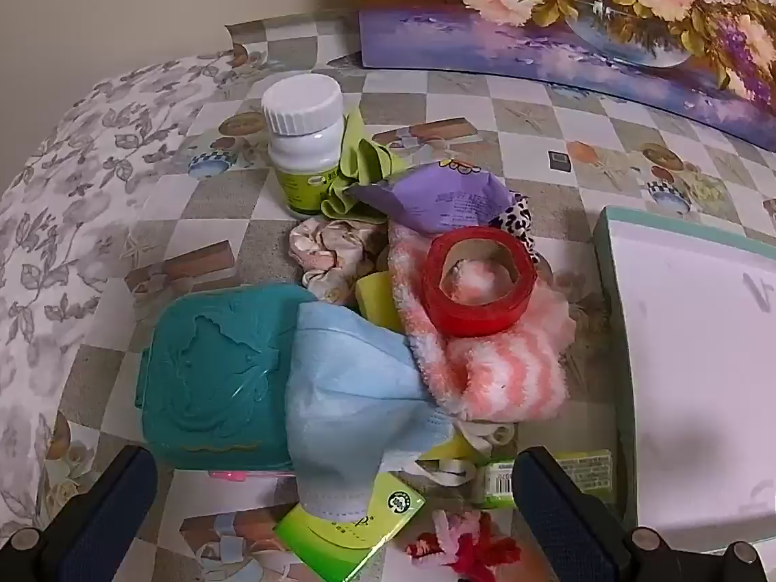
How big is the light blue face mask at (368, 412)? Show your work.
Actual size ≈ 7.5 cm
Opposite edges: (353, 523), (381, 328)
Size in the image = √((381 − 353)² + (523 − 328)²) = 197 px
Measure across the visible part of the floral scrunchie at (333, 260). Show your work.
Actual size ≈ 5.3 cm
Opposite edges: (292, 257), (373, 264)
Size in the image = √((373 − 292)² + (264 − 257)²) = 81 px
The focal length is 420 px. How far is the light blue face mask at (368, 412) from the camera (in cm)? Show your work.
Depth = focal length × actual size / size in the image = 420 × 7.5 / 197 = 16.0 cm
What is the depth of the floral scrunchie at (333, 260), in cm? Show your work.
Depth = focal length × actual size / size in the image = 420 × 5.3 / 81 = 27.5 cm
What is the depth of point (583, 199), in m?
0.284
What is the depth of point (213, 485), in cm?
22.8
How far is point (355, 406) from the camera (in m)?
0.145
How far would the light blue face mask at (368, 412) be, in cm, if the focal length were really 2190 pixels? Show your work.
Depth = focal length × actual size / size in the image = 2190 × 7.5 / 197 = 83.4 cm
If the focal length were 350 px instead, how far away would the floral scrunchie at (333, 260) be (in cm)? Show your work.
Depth = focal length × actual size / size in the image = 350 × 5.3 / 81 = 22.9 cm
